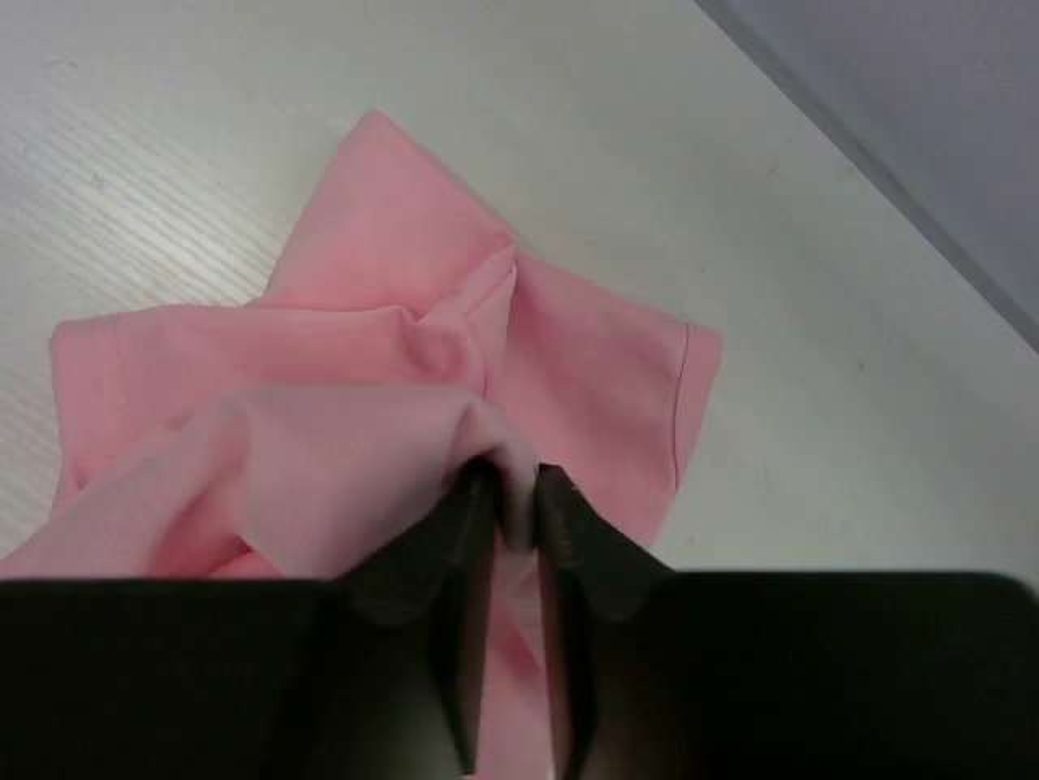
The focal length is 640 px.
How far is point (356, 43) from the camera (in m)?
0.233
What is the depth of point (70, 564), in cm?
14.6
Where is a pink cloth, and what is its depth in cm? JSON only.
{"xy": [268, 437], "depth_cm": 15.1}
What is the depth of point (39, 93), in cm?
19.3
